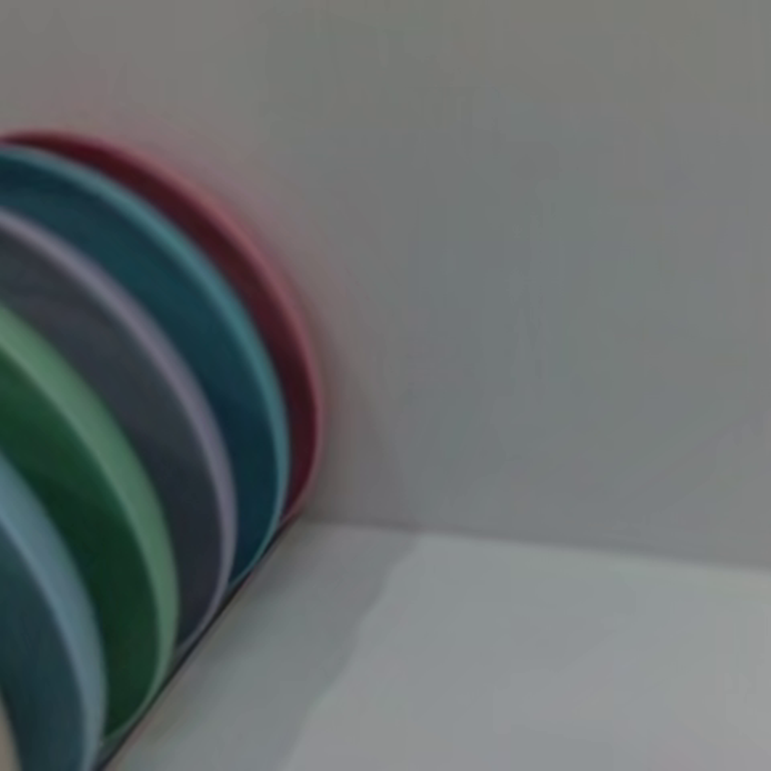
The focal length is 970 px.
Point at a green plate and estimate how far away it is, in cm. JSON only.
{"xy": [63, 440], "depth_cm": 26.6}
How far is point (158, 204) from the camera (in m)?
0.349
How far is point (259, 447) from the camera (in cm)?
33.0
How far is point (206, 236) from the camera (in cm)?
35.3
